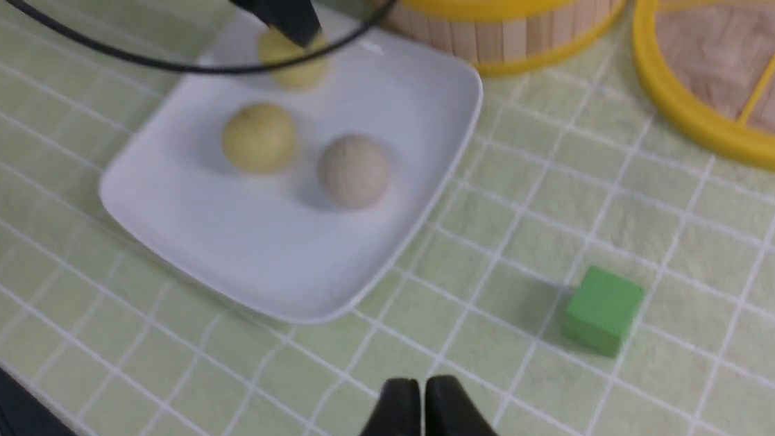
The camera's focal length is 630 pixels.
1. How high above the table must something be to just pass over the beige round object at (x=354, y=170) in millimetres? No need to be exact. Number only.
43
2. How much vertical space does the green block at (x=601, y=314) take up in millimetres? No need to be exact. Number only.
34
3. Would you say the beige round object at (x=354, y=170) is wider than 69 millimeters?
No.
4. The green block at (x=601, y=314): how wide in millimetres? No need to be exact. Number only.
35
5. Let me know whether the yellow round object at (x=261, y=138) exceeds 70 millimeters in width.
No.
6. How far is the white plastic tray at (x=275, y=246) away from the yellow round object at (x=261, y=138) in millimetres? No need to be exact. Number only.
79
